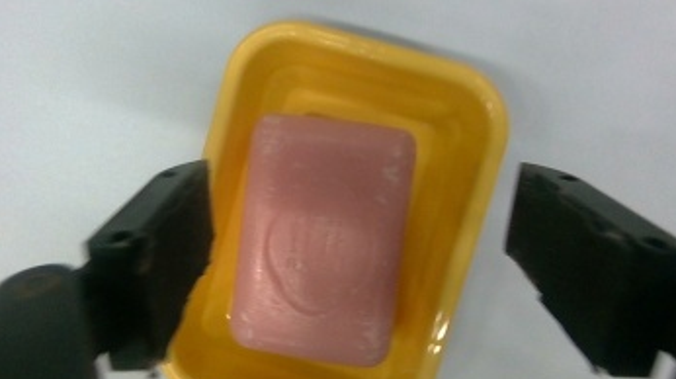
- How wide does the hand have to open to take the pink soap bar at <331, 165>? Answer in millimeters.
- Roughly 49 mm.
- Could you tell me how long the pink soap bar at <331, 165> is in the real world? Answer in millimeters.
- Roughly 74 mm.
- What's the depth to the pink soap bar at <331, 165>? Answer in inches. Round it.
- Roughly 5 in.
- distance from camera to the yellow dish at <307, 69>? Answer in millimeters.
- Roughly 150 mm.
